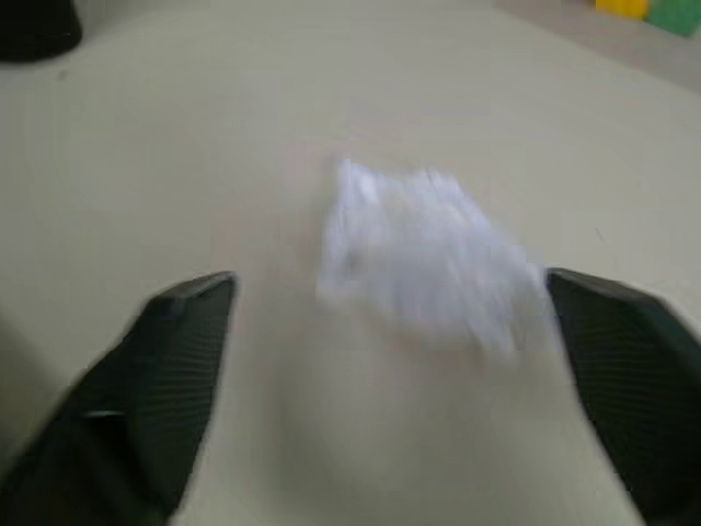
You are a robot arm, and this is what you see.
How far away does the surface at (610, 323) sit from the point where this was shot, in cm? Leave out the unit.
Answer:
7.7
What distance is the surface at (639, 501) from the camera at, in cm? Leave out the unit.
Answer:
6.9
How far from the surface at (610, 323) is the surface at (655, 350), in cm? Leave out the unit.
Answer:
1.1
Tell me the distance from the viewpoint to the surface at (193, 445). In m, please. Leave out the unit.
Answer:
0.073
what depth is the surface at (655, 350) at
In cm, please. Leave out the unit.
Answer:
6.5
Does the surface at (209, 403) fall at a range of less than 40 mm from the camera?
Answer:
no
